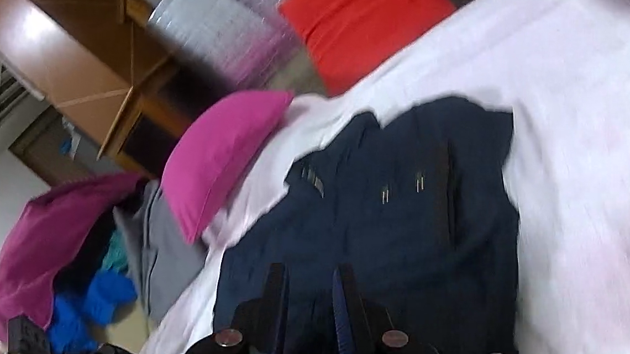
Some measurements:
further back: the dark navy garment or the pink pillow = pink pillow
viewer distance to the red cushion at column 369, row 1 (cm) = 74.3
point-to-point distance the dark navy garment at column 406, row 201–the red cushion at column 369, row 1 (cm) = 63.4
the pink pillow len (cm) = 34.2
